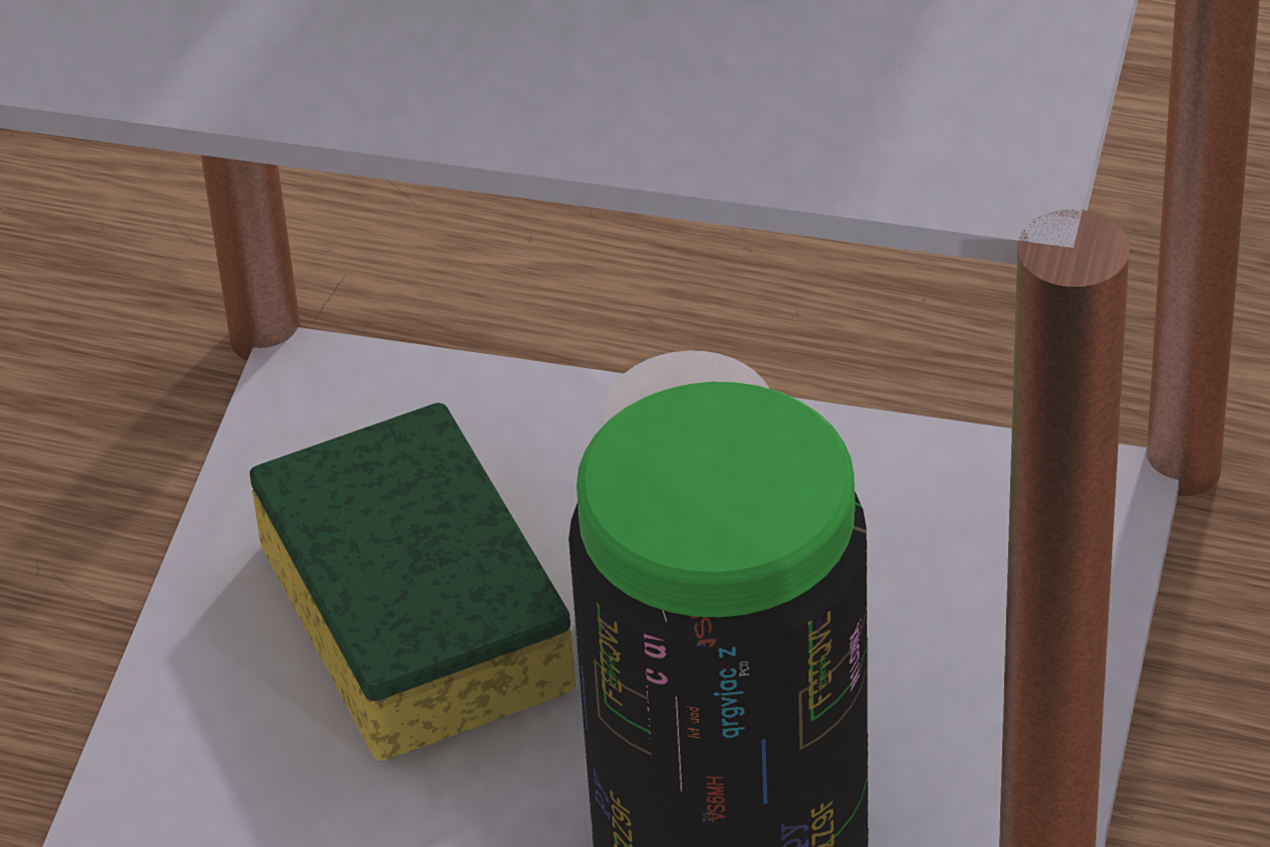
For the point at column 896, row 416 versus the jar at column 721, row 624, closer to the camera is the jar at column 721, row 624.
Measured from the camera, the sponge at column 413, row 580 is 43 inches away.
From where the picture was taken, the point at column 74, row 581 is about 45 inches away.
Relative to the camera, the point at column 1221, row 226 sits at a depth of 43 inches.
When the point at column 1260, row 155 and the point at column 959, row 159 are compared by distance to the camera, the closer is the point at column 959, row 159.
